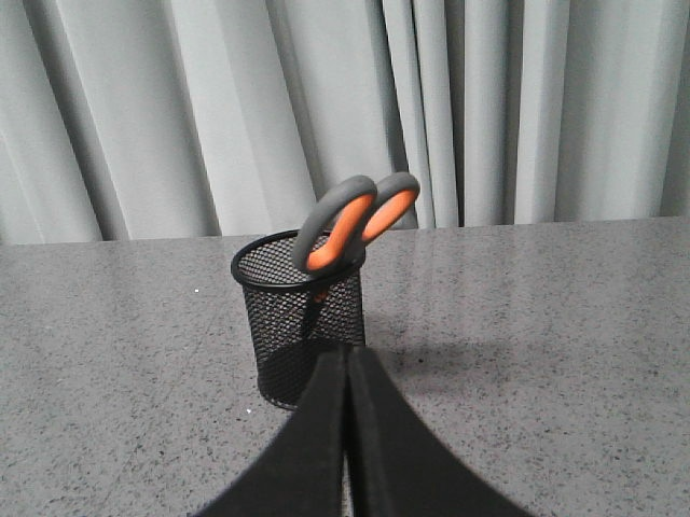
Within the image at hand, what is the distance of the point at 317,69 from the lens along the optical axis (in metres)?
0.591

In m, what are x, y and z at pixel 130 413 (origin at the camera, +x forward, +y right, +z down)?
(0.363, -0.149, 0.113)

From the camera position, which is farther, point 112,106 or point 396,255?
point 112,106

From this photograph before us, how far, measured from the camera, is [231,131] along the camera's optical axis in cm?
59.7

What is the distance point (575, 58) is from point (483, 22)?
10.9 cm

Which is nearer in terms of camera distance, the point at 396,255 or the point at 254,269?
the point at 254,269

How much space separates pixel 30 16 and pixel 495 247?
56.8 cm

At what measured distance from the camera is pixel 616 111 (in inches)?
22.45

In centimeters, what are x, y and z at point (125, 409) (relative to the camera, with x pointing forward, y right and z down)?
(36.7, -15.4, 11.2)

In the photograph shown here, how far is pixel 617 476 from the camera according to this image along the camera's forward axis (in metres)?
0.282

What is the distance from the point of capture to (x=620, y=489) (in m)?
0.275

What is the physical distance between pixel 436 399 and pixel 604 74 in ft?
1.346

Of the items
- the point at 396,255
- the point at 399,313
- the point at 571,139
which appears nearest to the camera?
the point at 399,313

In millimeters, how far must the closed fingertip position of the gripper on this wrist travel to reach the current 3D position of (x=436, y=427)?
230

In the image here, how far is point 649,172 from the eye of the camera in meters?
0.579

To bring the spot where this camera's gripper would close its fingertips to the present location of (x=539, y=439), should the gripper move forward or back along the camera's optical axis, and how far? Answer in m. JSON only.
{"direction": "forward", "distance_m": 0.192}

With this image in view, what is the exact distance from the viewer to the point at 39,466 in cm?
32.4

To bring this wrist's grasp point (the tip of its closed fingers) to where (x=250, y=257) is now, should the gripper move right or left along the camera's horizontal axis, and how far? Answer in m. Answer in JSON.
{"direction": "left", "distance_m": 0.069}

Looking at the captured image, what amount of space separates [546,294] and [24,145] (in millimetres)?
599

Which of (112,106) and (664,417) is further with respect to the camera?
(112,106)

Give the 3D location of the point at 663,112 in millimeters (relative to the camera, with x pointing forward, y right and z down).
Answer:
(549, 324, -139)

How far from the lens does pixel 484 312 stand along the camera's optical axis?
44.0 cm

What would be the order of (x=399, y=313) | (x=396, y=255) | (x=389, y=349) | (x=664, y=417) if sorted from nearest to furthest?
1. (x=664, y=417)
2. (x=389, y=349)
3. (x=399, y=313)
4. (x=396, y=255)

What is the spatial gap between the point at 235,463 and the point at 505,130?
0.447 metres

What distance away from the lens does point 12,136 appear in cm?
62.0

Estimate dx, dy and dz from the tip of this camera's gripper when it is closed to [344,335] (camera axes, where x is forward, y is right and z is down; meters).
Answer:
(0.224, -0.004, 0.025)

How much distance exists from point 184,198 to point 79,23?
0.703 ft
